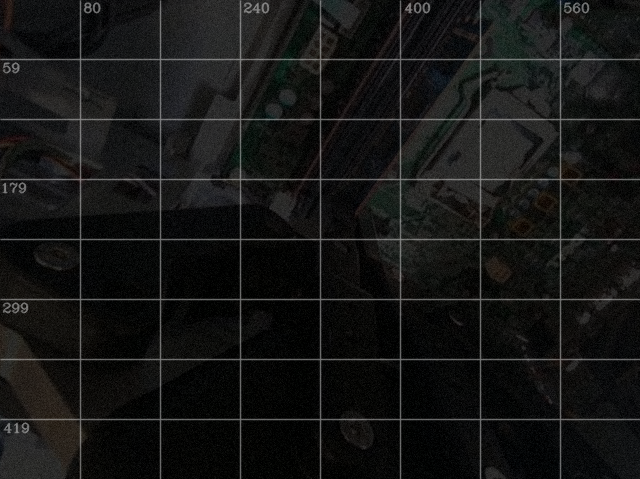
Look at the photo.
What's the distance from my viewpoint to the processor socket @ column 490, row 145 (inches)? 9.0 in
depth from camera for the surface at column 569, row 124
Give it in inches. 9.0 in
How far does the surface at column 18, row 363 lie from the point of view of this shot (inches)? 2.7 in
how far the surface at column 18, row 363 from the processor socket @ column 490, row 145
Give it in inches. 8.7 in
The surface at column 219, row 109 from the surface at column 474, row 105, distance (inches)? 5.2 in
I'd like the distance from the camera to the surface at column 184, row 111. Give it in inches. 9.6 in
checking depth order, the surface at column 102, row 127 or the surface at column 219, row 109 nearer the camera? the surface at column 102, row 127
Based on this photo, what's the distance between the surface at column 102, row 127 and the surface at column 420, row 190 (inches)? 6.3 in
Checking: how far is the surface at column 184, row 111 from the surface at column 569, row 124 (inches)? 8.2 in
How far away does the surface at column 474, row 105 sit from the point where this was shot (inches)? 8.7 in
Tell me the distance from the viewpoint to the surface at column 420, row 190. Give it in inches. 9.5 in
